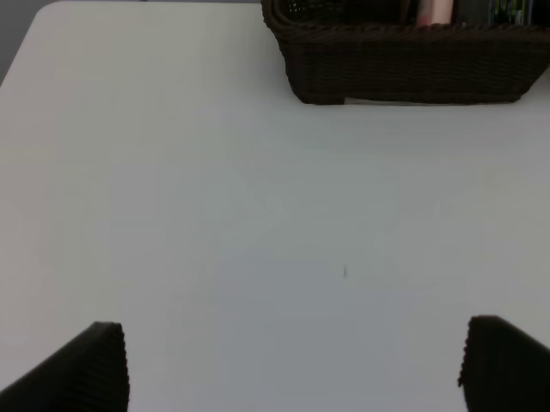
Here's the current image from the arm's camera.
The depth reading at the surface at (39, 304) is 395 millimetres.
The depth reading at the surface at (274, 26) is 449 millimetres.
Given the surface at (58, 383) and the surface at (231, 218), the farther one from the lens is the surface at (231, 218).
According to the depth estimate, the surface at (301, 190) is 464 millimetres from the camera.
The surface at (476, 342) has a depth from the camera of 114 millimetres.
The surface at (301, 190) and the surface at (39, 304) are 228 millimetres apart.
